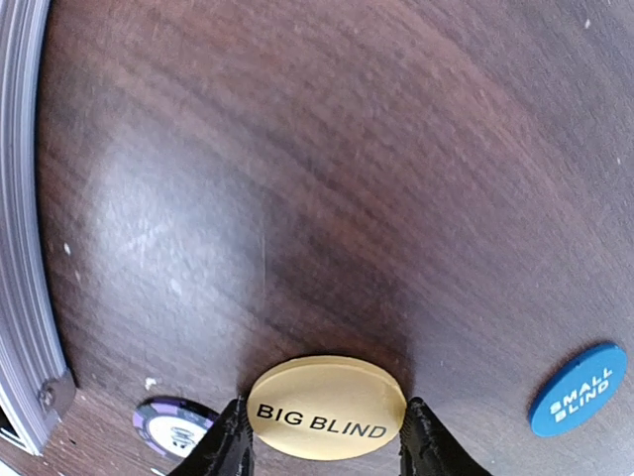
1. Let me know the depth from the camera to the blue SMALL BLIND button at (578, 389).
9.3cm
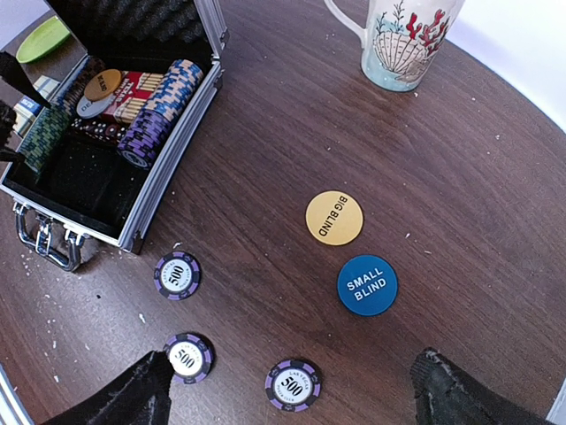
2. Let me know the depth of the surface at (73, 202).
24.7cm
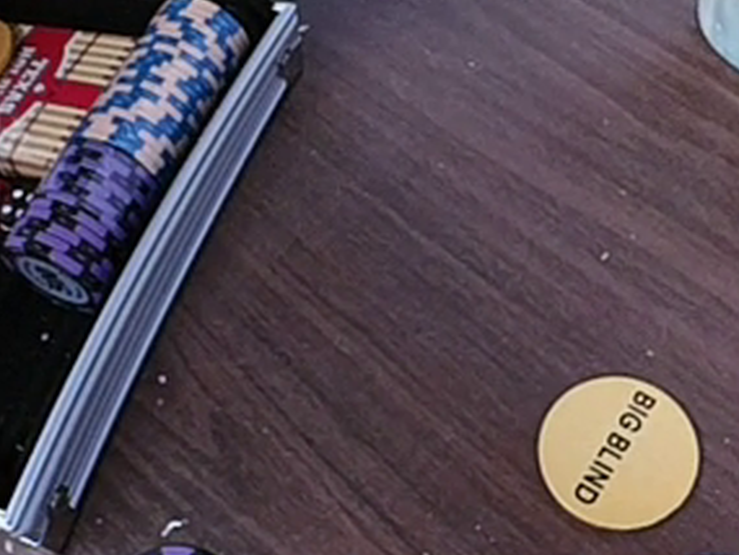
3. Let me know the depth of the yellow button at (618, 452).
24.2cm
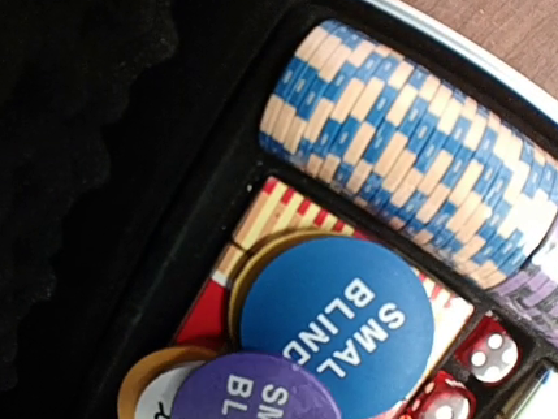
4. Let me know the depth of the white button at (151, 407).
11.1cm
